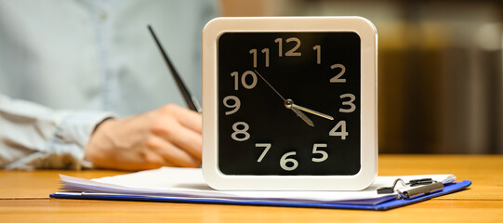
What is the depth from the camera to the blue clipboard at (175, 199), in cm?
90.8
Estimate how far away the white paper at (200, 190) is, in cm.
92.6
